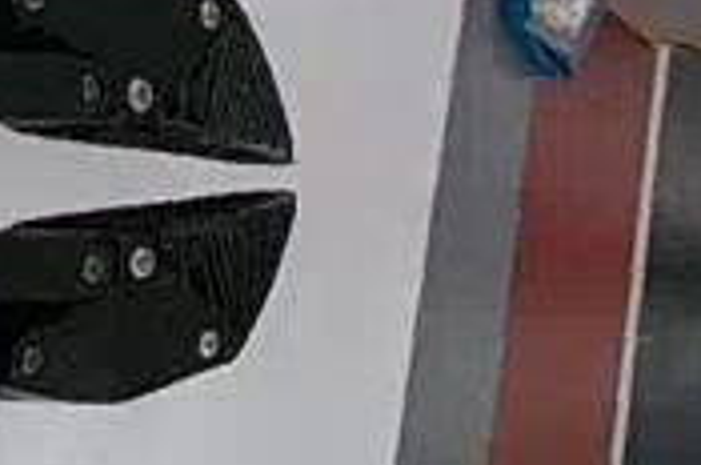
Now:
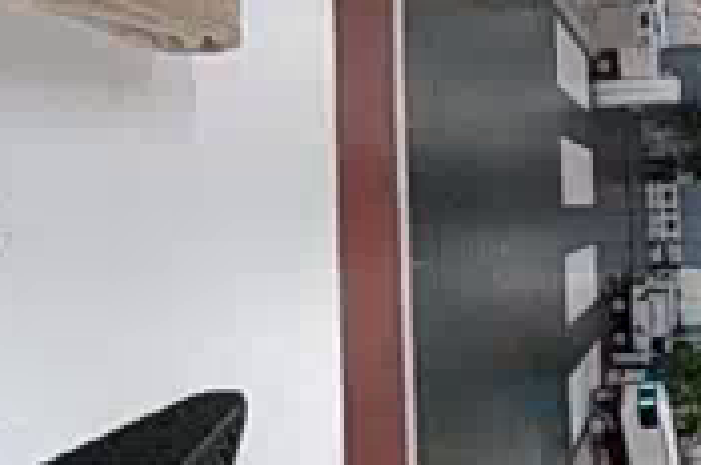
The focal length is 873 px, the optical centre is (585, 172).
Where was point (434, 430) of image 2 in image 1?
out of view
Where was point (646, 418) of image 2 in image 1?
out of view
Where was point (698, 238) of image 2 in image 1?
out of view
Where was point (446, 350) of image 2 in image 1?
[662, 436]
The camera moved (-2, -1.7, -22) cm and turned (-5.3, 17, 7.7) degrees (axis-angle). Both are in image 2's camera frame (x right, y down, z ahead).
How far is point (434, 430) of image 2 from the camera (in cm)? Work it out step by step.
In image 1: out of view, so can't triangulate
Depth by eye ≈ 342.4 cm
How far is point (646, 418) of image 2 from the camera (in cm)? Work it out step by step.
In image 1: out of view, so can't triangulate
Depth by eye ≈ 733.0 cm
